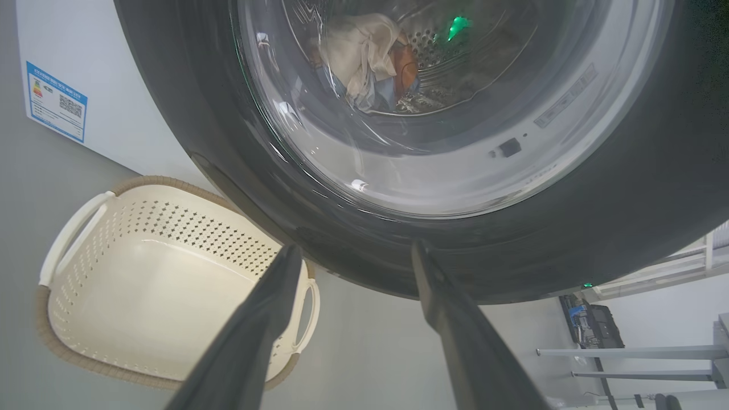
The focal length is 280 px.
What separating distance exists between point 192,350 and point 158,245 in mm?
166

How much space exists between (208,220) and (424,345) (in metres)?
0.642

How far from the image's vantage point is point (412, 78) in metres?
0.391

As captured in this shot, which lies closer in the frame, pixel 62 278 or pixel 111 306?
pixel 62 278

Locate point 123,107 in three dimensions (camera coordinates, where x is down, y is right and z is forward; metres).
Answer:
(-0.108, -0.290, 0.316)

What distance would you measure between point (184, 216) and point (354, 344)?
0.424m

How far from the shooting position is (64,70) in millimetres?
280

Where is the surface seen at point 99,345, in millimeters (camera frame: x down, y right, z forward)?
(185, -334, 325)

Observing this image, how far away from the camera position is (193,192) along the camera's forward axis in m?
0.358

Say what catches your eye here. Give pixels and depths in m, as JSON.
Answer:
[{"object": "clothes", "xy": [364, 62], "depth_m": 0.358}]

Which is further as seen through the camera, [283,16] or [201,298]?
[201,298]

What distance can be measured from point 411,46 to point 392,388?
2.221 ft

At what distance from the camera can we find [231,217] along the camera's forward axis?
1.324 feet

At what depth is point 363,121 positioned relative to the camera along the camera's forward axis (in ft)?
1.198

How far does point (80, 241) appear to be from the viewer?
26.9 centimetres

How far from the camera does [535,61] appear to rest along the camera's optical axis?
29.7cm

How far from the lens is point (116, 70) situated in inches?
10.96
